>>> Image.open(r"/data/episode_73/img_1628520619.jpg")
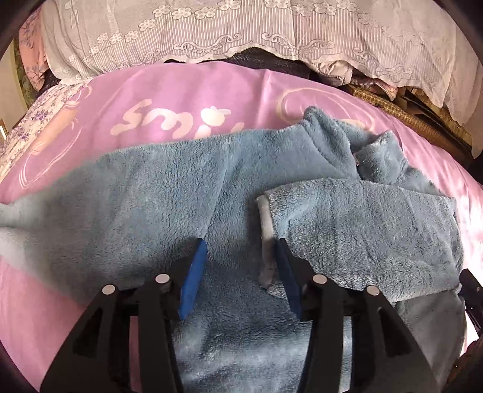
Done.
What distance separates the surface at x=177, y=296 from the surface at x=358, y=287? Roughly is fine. My estimate is 101 mm.
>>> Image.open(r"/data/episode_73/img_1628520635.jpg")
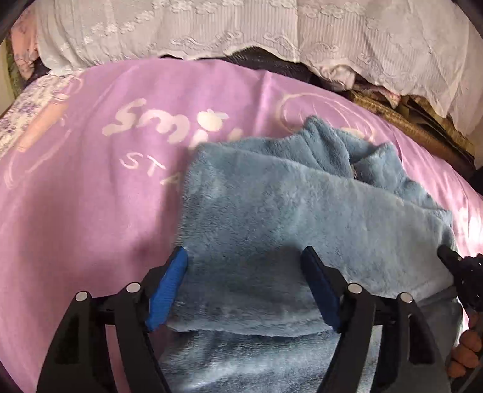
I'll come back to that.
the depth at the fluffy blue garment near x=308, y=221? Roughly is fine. I'd estimate 122 mm.
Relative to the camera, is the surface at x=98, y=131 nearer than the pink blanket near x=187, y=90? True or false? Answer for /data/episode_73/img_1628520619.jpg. true
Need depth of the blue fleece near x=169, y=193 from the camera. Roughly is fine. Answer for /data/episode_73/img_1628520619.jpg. Roughly 121 mm from the viewpoint.
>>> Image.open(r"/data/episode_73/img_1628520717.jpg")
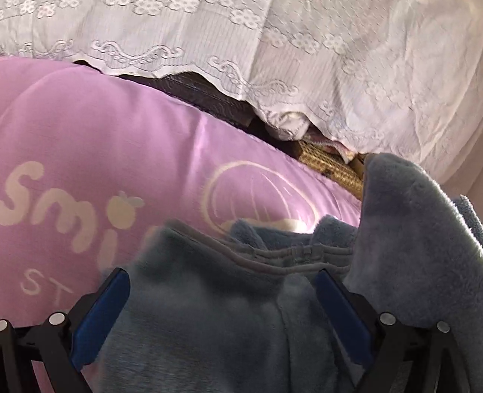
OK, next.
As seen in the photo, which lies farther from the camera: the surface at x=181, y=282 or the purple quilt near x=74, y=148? It's the purple quilt near x=74, y=148.
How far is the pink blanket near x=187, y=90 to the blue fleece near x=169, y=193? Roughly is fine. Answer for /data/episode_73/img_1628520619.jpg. It's about 195 mm.
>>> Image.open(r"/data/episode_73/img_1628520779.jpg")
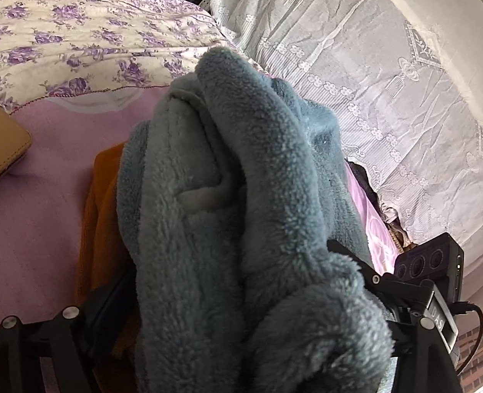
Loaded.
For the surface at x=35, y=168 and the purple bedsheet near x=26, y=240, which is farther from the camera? That's the surface at x=35, y=168.
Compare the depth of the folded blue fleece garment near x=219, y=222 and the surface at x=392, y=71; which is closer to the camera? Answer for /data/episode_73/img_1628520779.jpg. The folded blue fleece garment near x=219, y=222 sits closer.
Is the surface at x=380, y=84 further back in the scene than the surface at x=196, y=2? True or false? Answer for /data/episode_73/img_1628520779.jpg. false
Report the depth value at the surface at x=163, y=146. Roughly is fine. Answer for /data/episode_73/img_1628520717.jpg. Maybe 265 mm.
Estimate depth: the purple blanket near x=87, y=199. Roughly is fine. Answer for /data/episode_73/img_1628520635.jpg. 125 mm or so.
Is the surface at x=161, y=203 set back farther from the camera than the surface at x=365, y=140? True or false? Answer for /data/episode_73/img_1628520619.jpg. false
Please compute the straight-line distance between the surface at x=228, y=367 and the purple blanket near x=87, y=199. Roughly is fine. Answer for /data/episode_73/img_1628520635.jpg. Straight line: 159 mm.
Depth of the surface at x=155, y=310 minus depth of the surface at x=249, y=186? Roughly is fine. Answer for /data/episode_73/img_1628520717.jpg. -152 mm.
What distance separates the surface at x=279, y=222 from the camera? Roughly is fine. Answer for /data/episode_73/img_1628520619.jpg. Roughly 112 mm.
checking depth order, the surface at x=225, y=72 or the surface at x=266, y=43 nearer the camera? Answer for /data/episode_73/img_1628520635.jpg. The surface at x=225, y=72 is closest.
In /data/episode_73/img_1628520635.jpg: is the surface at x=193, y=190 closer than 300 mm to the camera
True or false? true
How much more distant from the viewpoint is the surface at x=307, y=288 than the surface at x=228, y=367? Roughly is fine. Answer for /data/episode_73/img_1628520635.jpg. Approximately 28 mm.
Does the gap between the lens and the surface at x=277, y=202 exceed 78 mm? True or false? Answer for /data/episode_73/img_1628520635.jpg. true
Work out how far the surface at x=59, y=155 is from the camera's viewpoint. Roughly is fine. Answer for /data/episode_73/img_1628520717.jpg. Around 175 mm.
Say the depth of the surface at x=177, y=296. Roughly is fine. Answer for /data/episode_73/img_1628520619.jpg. Roughly 66 mm.
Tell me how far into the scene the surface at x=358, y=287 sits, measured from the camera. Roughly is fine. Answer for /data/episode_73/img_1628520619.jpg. Close to 87 mm.
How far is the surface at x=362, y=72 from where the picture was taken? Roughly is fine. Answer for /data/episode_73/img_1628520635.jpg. About 322 mm from the camera.
